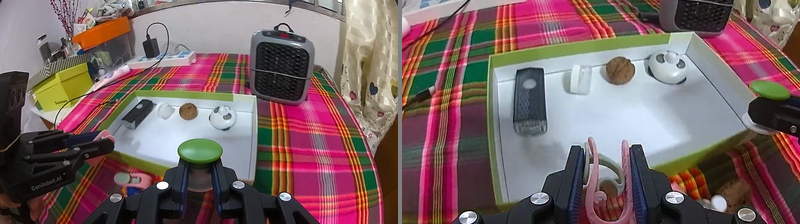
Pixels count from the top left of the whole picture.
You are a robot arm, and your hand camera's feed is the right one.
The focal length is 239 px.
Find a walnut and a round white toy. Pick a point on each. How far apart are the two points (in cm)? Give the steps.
Walnut: at (620, 70), depth ≈ 23.3 cm
Round white toy: at (667, 68), depth ≈ 25.2 cm
Offset in the image plane ≈ 5.3 cm
Depth offset = 25.2 - 23.3 = 1.9 cm
Total distance = sqrt(offset in the image plane^2 + depth offset^2) = sqrt(5.3^2 + 1.9^2) = 5.6 cm
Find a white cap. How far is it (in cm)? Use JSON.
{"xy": [718, 202], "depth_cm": 13.5}
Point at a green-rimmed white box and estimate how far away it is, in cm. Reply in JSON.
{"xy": [492, 123], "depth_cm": 16.4}
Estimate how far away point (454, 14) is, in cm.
32.0
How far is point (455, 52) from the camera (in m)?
0.264
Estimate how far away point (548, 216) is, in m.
0.073
